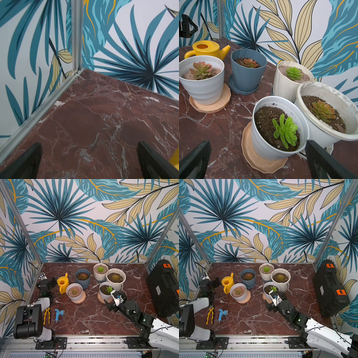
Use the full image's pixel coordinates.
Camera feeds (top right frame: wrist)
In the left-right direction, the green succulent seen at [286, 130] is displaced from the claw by 5.9 centimetres right.
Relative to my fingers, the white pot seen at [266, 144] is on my right.
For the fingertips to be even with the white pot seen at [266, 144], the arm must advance 5.9 centimetres.
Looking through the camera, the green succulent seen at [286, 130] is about 21.2 centimetres away.
